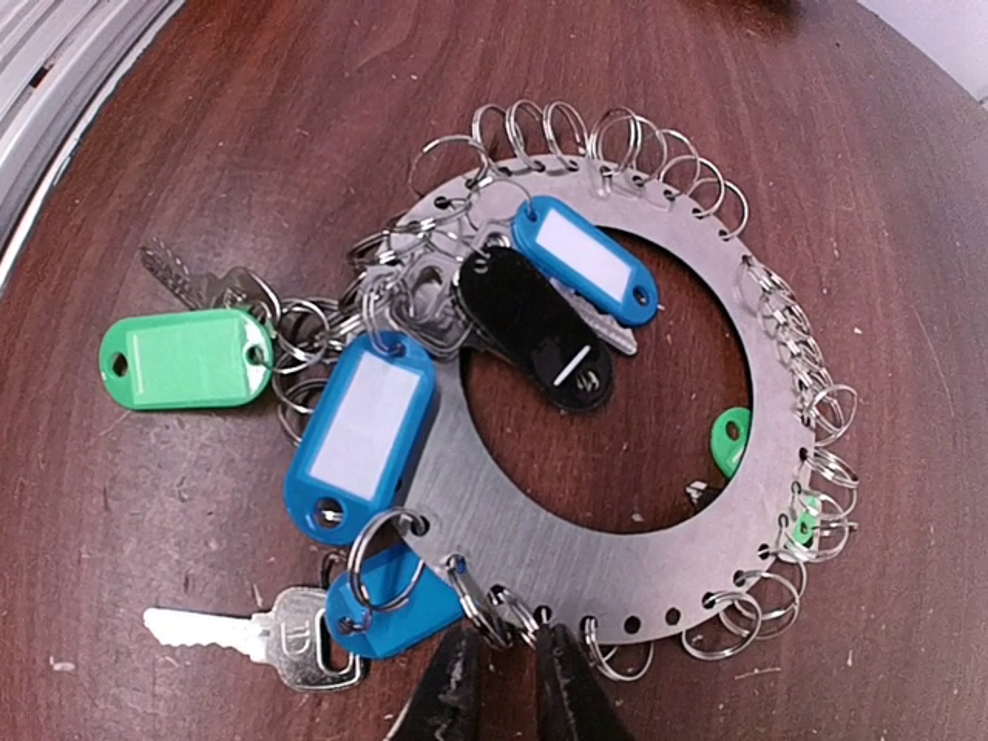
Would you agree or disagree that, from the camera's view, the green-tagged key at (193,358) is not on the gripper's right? Agree
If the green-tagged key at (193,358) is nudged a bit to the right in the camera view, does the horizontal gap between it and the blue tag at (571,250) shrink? Yes
